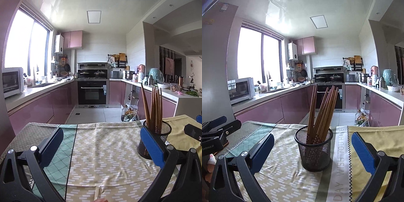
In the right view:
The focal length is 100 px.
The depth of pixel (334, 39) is two hundred thirty-eight centimetres.
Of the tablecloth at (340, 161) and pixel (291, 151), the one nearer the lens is the tablecloth at (340, 161).
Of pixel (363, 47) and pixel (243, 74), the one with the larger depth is pixel (363, 47).
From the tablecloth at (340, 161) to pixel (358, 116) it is one hundred fifty-five centimetres.
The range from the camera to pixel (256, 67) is one hundred sixty-four centimetres.
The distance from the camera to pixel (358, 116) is one hundred forty-eight centimetres.
